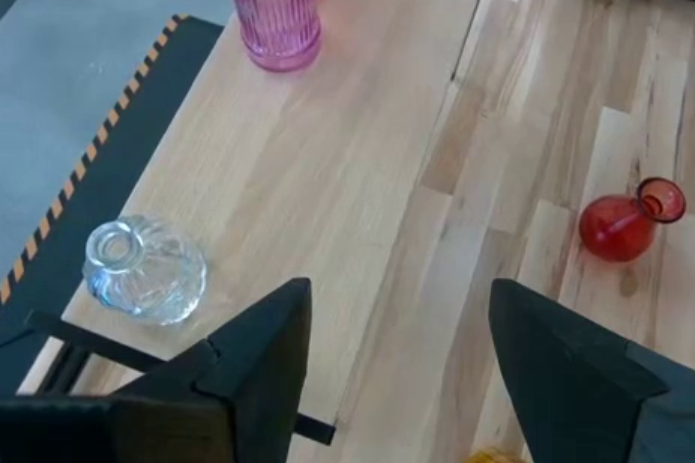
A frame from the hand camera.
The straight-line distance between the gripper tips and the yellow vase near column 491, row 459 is 38.5 cm.
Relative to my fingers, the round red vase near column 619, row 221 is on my right.
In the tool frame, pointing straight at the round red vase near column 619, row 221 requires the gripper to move down.
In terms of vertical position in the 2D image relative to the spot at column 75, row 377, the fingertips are further up.
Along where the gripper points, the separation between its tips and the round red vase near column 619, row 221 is 32.9 cm.
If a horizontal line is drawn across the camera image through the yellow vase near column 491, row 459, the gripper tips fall above it.
